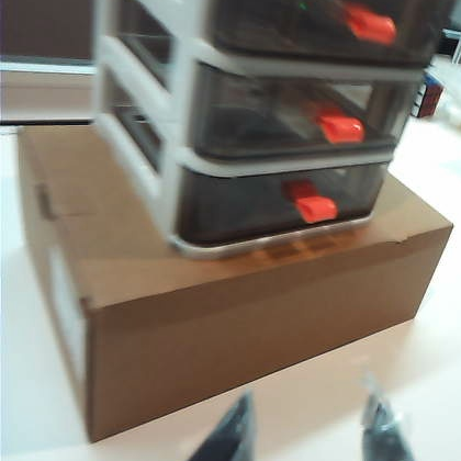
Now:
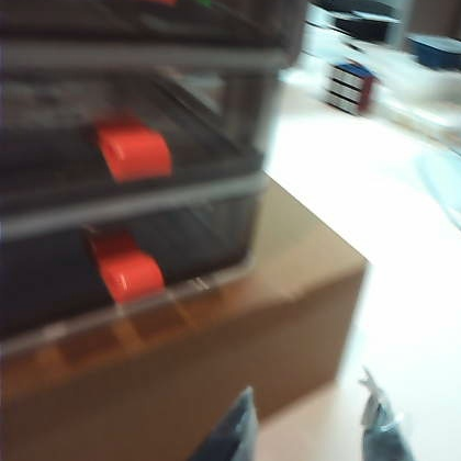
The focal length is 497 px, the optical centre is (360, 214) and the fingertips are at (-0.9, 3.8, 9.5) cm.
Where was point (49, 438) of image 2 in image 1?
[254, 306]
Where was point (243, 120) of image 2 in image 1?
[382, 115]
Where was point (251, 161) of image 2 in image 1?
[390, 142]
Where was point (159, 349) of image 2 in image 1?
[322, 258]
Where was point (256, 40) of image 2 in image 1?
[406, 63]
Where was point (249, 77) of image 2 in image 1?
[392, 86]
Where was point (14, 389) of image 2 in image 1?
[238, 269]
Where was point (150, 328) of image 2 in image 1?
[316, 246]
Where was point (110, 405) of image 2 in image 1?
[289, 291]
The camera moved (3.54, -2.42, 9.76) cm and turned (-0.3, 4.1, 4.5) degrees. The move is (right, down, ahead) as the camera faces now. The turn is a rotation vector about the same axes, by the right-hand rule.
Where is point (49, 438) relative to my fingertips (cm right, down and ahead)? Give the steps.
Match in image 1: (254, 306)
Lens distortion: small
Without the rotation = (254, 306) rotated by (0.3, -4.1, -4.5) degrees = (224, 314)
Shift in x = 224 - 49 = 175 px
Pixels from centre = 224 - 360 = -136 px
Depth = (focal length * move right - pixels from centre * move ahead) / shift = (497 * 3.54 - (-136) * 9.76) / 175 = (1759.38 - (-1327.36)) / 175 = 3086.74 / 175 = 17.6 cm
Right of the camera = (x - centre x) * depth / focal length = (49 - 360) * 17.6 / 497 = -11.0 cm
Down from the camera = (y - centre y) * depth / focal length = (438 - 214) * 17.6 / 497 = 7.9 cm
From the fingertips = (right, down, depth) - fingertips = (-11.0, 7.9, 17.6) - (-0.9, 3.8, 9.5) = (-10.1, 4.1, 8.1) cm
Would closing now pinch that exact spot? no
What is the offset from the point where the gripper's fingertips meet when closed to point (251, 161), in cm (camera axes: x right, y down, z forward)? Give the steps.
Match in image 1: (390, 142)
Lens distortion: small
Without the rotation = (390, 142) rotated by (0.3, -4.1, -4.5) degrees = (349, 139)
Shift in x = 349 - 251 = 98 px
Pixels from centre = 349 - 360 = -11 px
Depth = (focal length * move right - pixels from centre * move ahead) / shift = (497 * 3.54 - (-11) * 9.76) / 98 = (1759.38 - (-107.36)) / 98 = 1866.74 / 98 = 19.0 cm
Right of the camera = (x - centre x) * depth / focal length = (251 - 360) * 19.0 / 497 = -4.2 cm
Down from the camera = (y - centre y) * depth / focal length = (161 - 214) * 19.0 / 497 = -2.0 cm
From the fingertips = (right, down, depth) - fingertips = (-4.2, -2.0, 19.0) - (-0.9, 3.8, 9.5) = (-3.3, -5.8, 9.5) cm
Would closing now pinch that exact spot? no
